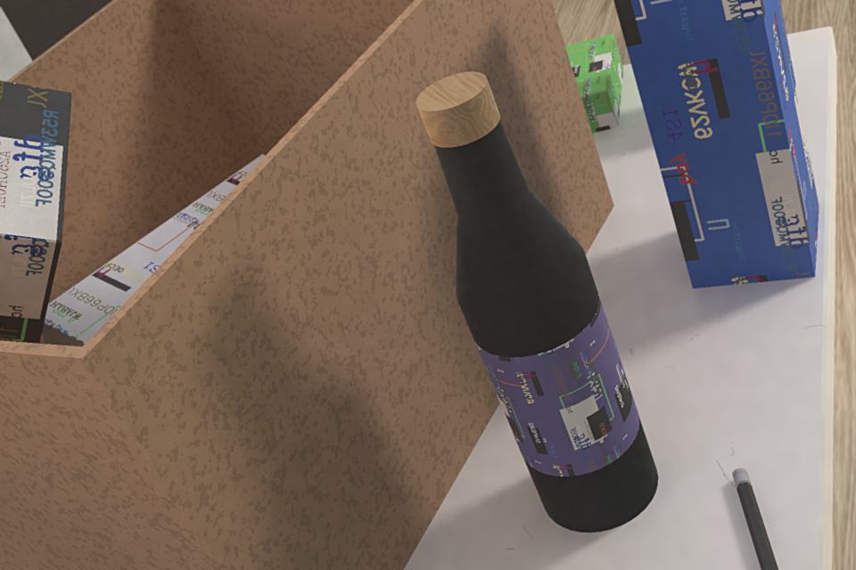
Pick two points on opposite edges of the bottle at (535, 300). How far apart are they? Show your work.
Actual size ~ 5.8 cm
Edges: (468, 323), (594, 281)
Size in pixels = sqrt((594 - 468)**2 + (323 - 281)**2) = 133 px
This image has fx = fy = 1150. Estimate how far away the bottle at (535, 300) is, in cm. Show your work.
Depth = focal length * actual size / size in pixels = 1150 * 5.8 / 133 = 50.2 cm
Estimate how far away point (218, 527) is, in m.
0.470
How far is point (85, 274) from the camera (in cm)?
77.7
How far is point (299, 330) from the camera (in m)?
0.510
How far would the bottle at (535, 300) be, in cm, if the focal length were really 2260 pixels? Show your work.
Depth = focal length * actual size / size in pixels = 2260 * 5.8 / 133 = 98.6 cm
